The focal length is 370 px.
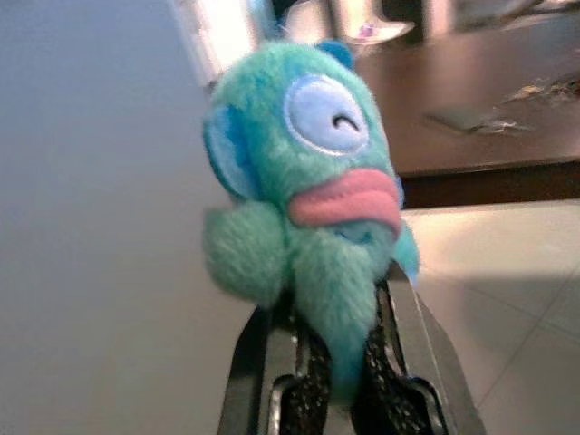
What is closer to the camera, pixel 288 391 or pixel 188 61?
pixel 288 391

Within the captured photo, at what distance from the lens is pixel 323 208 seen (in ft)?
0.247

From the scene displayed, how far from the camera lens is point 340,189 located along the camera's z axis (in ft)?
0.254

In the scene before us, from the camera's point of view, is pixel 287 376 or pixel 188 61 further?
pixel 188 61

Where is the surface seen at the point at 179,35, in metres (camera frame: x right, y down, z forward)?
(-0.130, -0.209, 0.423)

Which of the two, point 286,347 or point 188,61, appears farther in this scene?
point 188,61

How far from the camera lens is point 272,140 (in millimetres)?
79

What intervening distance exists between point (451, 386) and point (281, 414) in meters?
0.030

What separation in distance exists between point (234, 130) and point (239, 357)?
4.7 cm

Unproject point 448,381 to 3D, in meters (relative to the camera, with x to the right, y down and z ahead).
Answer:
(0.027, 0.029, 0.065)

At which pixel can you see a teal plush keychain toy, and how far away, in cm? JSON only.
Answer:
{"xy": [308, 189], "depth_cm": 7.7}

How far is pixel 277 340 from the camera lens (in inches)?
2.74

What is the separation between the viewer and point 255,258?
0.240ft

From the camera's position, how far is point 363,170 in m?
0.081

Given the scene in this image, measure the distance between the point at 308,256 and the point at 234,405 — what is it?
0.029m

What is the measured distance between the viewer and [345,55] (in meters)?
0.115

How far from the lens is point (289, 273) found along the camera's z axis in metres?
0.074

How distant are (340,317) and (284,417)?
2.0 centimetres
